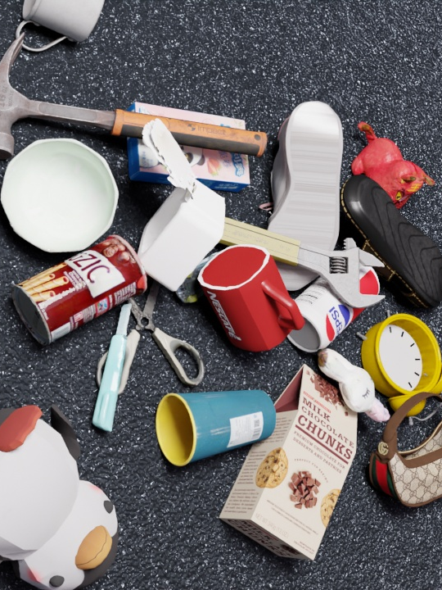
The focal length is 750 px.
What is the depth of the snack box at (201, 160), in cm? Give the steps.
Opposite edges: (126, 142), (247, 156)
Physical size across the line of sight ≈ 15.0 cm
Size in pixels = sqrt((247 - 126)^2 + (156 - 142)^2) = 122 px
Distance = focal length * physical size / size in pixels = 750 * 15.0 / 122 = 92.2 cm
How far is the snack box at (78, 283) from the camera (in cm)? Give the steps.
Opposite edges: (21, 320), (138, 259)
Physical size across the line of sight ≈ 13.8 cm
Size in pixels = sqrt((138 - 21)^2 + (320 - 259)^2) = 132 px
Distance = focal length * physical size / size in pixels = 750 * 13.8 / 132 = 78.4 cm
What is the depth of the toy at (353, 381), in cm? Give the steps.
Opposite edges: (326, 348), (380, 422)
Physical size across the line of sight ≈ 11.4 cm
Size in pixels = sqrt((380 - 326)^2 + (422 - 348)^2) = 92 px
Distance = focal length * physical size / size in pixels = 750 * 11.4 / 92 = 92.9 cm
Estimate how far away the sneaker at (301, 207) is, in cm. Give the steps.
Opposite edges: (308, 101), (299, 289)
Physical size across the line of sight ≈ 24.3 cm
Size in pixels = sqrt((308 - 299)^2 + (289 - 101)^2) = 188 px
Distance = focal length * physical size / size in pixels = 750 * 24.3 / 188 = 96.9 cm
